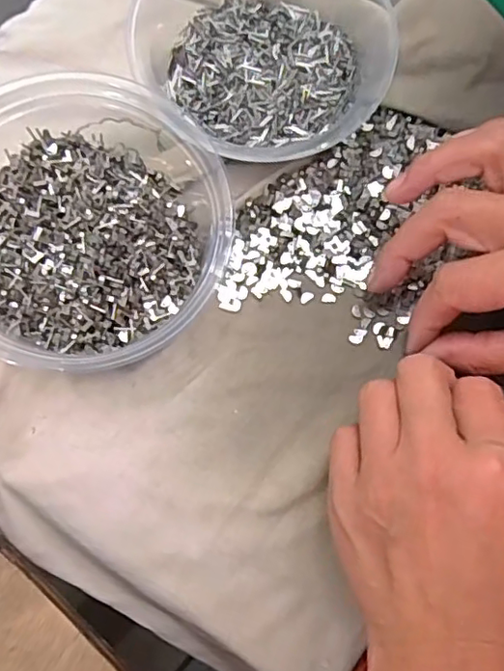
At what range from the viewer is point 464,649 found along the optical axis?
0.185 meters

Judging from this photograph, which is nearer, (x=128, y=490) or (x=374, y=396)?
(x=374, y=396)

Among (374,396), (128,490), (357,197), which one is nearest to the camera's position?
(374,396)

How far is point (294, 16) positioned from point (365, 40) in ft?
0.128

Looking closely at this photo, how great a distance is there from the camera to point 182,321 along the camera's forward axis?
0.873 feet

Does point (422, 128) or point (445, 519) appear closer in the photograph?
point (445, 519)

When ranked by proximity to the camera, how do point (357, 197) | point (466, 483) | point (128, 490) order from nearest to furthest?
point (466, 483) → point (128, 490) → point (357, 197)

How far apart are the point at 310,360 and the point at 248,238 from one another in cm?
6.9

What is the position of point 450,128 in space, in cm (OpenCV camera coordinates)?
(9.8, -10.2, 30.2)

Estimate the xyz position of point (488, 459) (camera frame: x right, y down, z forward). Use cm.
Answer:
(7.8, 4.1, 19.4)

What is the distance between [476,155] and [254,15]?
0.146 meters

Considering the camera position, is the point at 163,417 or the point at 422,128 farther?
the point at 422,128

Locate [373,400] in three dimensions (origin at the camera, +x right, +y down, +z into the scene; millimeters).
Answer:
(46, 25, 224)

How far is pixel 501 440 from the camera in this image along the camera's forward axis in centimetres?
19.8

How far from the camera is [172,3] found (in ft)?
1.125

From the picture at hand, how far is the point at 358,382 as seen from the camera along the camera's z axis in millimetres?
277

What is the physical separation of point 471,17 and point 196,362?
8.35 inches

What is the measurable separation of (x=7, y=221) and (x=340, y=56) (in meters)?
0.180

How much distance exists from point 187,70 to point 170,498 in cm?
21.3

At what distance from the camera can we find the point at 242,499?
0.845 feet

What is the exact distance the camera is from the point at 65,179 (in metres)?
0.269

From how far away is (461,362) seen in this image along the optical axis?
0.850ft

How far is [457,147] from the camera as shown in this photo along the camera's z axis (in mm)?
239
